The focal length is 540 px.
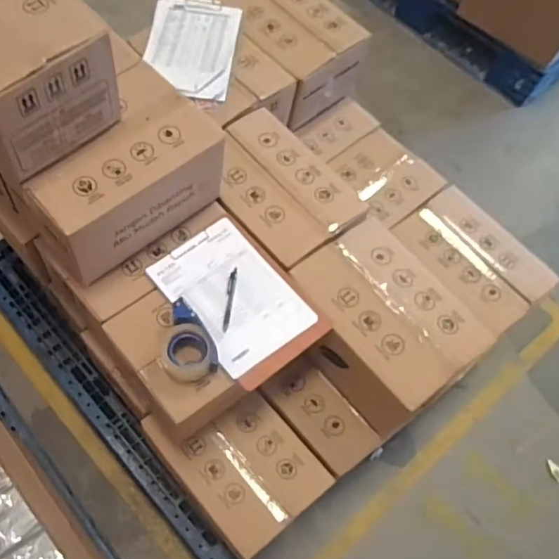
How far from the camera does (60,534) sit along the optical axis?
843 millimetres

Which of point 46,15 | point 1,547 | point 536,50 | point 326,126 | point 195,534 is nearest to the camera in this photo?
point 46,15

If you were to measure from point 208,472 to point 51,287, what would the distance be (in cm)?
56.6

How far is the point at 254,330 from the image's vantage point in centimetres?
104.3

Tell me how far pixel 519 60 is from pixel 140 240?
5.203 feet

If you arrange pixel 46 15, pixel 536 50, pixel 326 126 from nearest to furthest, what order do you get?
pixel 46 15
pixel 326 126
pixel 536 50

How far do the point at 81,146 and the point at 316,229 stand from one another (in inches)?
19.80

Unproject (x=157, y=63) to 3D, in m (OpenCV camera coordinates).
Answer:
(-0.303, -0.504, 1.332)

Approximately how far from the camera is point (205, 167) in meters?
1.059

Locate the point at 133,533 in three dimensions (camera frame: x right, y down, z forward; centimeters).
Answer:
(-38.6, 67.5, 130.4)

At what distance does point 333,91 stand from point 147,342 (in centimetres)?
92.7

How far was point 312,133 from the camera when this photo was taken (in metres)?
1.558

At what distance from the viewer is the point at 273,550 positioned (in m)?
1.252

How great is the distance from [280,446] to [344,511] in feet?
1.175

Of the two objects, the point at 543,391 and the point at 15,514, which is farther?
the point at 543,391

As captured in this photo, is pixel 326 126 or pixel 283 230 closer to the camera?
pixel 283 230

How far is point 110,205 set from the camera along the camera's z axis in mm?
934

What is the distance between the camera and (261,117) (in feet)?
4.315

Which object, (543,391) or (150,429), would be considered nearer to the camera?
(150,429)

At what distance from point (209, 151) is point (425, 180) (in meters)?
0.688

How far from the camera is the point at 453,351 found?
1.105 meters

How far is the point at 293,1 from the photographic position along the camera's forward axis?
58.90 inches

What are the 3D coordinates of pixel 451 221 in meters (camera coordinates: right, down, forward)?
(0.411, -0.130, 1.473)
